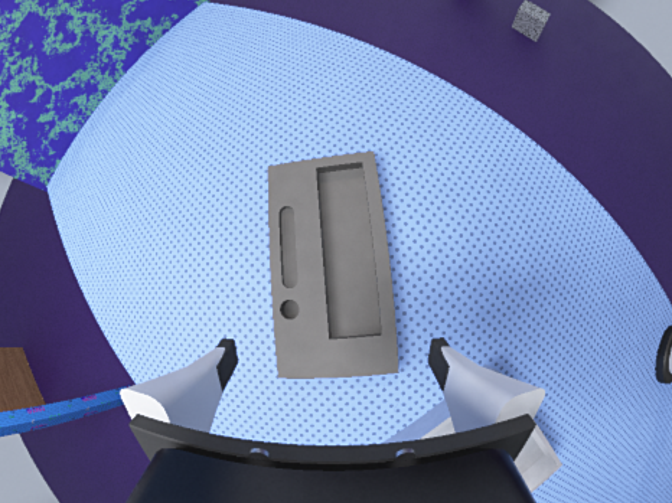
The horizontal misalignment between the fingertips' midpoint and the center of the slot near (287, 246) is 9.1 centimetres.
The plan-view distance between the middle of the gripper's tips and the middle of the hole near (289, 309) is 5.6 centimetres.
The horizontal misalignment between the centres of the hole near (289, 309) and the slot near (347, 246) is 7.7 centimetres.
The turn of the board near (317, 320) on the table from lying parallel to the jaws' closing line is 86 deg.
